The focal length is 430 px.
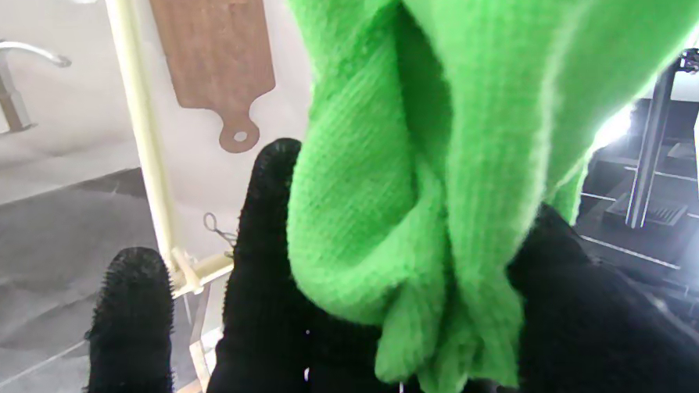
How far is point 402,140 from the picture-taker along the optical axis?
72mm

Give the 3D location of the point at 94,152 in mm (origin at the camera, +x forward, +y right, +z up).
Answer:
(448, -271, 46)

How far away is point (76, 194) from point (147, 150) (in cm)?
24.1

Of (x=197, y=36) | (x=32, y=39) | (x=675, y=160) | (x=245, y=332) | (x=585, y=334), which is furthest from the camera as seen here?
(x=675, y=160)

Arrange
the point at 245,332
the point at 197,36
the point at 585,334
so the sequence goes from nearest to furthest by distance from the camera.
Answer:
the point at 585,334 < the point at 245,332 < the point at 197,36

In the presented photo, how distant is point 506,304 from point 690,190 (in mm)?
4372

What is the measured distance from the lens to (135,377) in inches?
3.90

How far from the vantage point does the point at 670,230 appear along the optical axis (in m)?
3.205

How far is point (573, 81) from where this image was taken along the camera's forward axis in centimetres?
6.3

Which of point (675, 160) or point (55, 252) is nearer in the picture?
point (55, 252)

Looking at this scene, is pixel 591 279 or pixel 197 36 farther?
pixel 197 36

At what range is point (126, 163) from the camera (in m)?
0.472

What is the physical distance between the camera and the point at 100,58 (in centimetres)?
44.3

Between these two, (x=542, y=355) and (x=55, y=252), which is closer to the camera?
(x=542, y=355)

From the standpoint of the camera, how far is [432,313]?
2.96 inches

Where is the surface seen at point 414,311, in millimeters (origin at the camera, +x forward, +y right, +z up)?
(75, 11, -20)

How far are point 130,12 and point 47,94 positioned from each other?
0.244m

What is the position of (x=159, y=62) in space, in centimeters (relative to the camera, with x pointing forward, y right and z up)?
(49.0, -21.7, 15.2)

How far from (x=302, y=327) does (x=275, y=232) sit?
2.4 cm

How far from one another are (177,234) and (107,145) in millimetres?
238

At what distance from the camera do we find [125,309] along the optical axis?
0.103m

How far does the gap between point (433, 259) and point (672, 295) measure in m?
3.426

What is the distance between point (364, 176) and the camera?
2.81 inches
